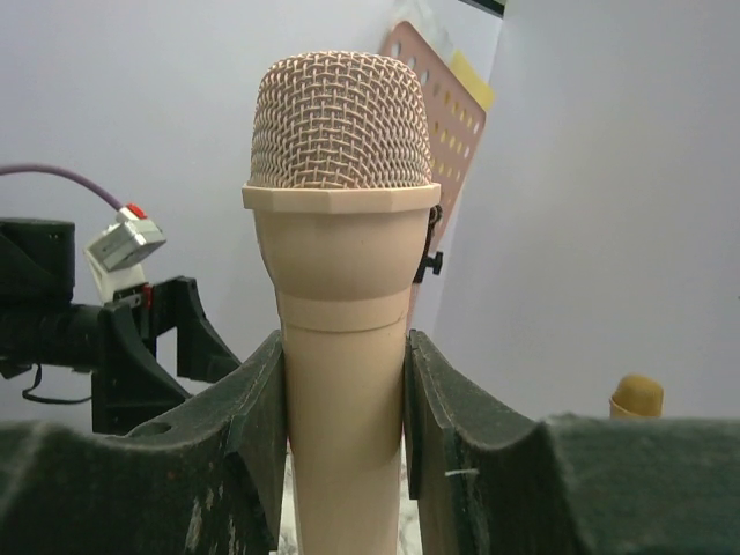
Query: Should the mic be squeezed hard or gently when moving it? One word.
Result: Gently
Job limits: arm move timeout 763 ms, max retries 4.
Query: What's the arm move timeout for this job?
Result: The arm move timeout is 763 ms.
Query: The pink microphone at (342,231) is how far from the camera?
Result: 10.0 cm
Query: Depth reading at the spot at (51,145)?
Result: 67.6 cm
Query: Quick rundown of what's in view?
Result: A beige-pink microphone between dark gripper jaws, a black robot arm with a purple cable, a pink panel with holes, something yellow behind it and a brownish-yellow rounded object at the right.
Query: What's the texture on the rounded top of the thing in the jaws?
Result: Woven wire mesh
